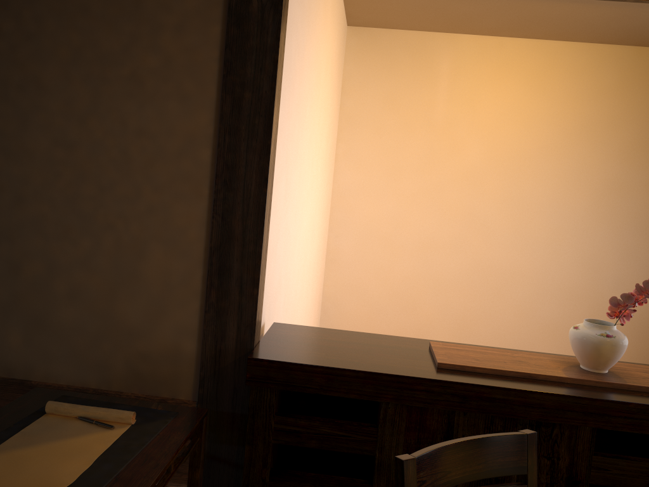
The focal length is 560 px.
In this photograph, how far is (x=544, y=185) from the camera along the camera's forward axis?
17.2ft

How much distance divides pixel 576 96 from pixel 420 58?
1.47 meters

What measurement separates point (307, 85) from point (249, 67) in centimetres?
107

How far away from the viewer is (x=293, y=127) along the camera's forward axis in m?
2.55

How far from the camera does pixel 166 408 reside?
1836mm

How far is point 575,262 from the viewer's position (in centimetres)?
527

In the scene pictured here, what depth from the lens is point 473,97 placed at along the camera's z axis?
5.25 m

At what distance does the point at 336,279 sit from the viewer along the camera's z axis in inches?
215

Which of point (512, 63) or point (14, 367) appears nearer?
point (14, 367)

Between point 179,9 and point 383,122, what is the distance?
3609 millimetres

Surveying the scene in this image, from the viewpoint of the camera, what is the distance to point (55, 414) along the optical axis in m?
1.71

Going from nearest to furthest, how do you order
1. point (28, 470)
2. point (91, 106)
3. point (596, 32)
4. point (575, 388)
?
point (28, 470) < point (575, 388) < point (91, 106) < point (596, 32)

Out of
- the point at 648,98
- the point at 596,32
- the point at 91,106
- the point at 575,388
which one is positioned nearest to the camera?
the point at 575,388

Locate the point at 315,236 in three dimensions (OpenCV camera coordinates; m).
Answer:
(-0.07, 0.07, 4.15)

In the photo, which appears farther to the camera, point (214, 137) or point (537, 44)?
point (537, 44)

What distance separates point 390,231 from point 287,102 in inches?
127

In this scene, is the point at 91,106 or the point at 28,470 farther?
the point at 91,106

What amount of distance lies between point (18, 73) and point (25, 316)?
2.80 ft

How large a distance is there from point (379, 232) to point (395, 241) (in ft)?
0.58

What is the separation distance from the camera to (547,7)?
4.32 m

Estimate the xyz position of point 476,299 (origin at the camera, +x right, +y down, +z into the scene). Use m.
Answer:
(1.46, 0.69, 5.37)

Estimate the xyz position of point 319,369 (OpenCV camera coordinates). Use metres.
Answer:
(-0.02, 0.46, 1.81)

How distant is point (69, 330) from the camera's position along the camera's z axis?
78.6 inches
